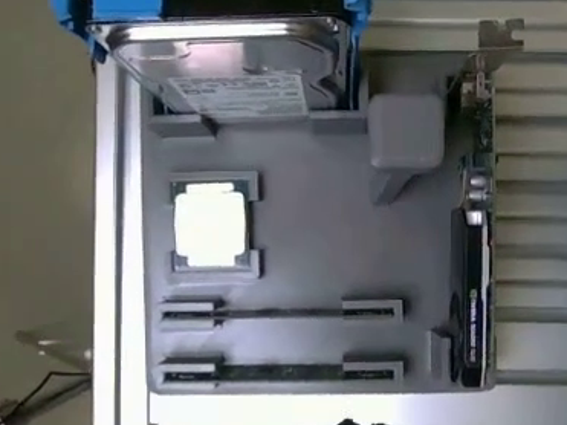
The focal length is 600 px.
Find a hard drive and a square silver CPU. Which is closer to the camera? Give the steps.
Hard drive: pixel (226, 48), depth: about 24.0 cm
Square silver CPU: pixel (213, 223), depth: about 35.8 cm
Compare the depths: 24.0 < 35.8
Answer: hard drive
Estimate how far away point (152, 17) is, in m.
0.220
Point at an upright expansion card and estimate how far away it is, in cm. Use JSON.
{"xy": [471, 260], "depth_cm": 29.5}
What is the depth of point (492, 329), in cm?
29.6
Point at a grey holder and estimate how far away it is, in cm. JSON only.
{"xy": [285, 260], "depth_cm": 37.0}
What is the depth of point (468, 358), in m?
0.298
